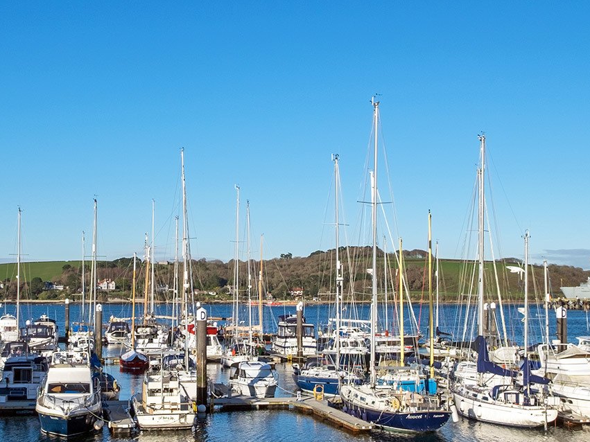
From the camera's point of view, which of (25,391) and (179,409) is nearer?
(179,409)

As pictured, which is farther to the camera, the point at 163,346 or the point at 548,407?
the point at 163,346

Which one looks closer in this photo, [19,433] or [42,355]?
[19,433]

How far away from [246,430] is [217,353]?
34551 mm

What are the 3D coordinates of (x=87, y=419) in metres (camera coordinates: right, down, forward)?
(-9.54, 9.15, 36.61)

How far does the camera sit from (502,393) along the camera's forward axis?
41.3 m

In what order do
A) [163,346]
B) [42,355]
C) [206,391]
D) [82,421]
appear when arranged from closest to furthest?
[82,421] < [206,391] < [42,355] < [163,346]

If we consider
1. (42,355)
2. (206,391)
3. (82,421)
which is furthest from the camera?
(42,355)

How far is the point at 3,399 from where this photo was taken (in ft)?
146

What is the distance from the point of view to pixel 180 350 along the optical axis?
65831 mm

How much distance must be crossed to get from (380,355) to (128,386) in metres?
18.2

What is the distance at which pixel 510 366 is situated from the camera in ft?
186

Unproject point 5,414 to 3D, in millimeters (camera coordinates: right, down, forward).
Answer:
(-15405, 10341, 42209)

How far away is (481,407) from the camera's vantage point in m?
41.5

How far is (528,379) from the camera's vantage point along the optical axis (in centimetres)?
4141

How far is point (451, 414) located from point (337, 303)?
11.7 metres

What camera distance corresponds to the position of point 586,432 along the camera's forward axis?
39852 millimetres

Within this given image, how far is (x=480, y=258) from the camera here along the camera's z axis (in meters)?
48.5

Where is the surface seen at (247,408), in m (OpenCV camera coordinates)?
(-2.63, 10.31, 44.04)

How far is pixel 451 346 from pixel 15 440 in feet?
161

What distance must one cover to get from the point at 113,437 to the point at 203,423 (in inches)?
205

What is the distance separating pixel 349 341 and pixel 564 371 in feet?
67.7

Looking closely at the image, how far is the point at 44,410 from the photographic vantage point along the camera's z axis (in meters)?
36.4
